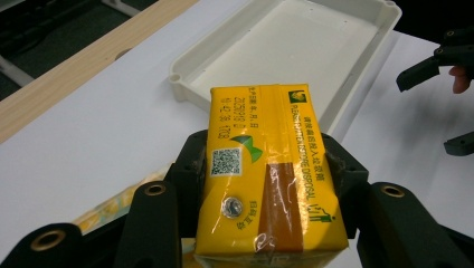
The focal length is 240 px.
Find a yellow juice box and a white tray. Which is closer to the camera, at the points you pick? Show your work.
Yellow juice box: pixel (271, 225), depth: about 7.0 cm
White tray: pixel (286, 41), depth: about 38.1 cm
Compare the depths: 7.0 < 38.1
Closer to the camera: yellow juice box
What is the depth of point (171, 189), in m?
0.071
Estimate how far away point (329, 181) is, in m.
0.079
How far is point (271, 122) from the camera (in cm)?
9.2
